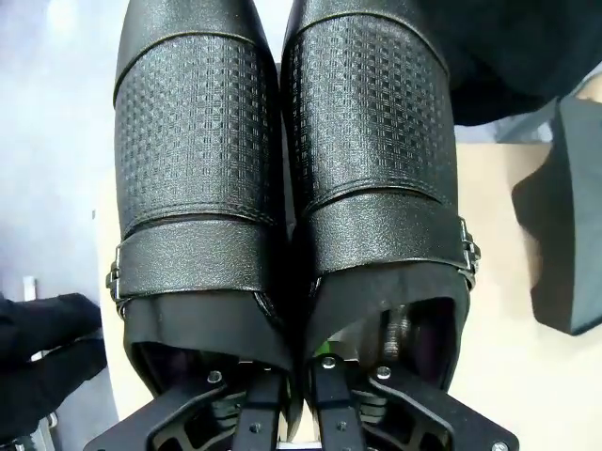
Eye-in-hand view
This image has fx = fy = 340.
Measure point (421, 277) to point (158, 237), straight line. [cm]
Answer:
9 cm
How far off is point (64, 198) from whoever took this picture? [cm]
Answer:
117 cm
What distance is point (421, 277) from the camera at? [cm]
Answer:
10 cm
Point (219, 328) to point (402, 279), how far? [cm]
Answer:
6 cm
